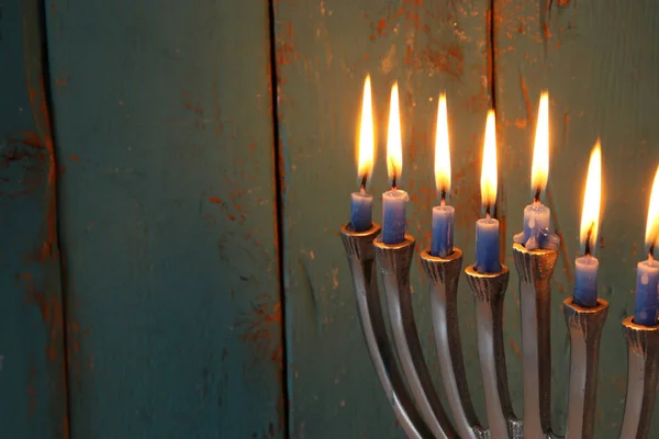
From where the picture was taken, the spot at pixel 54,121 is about 59 centimeters away.
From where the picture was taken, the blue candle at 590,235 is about 43 centimeters away.
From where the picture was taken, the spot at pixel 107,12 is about 58 centimeters away.
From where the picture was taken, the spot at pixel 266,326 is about 62 centimeters away.
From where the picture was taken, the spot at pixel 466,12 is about 59 centimeters away.
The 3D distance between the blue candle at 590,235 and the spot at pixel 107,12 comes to 26 centimeters.
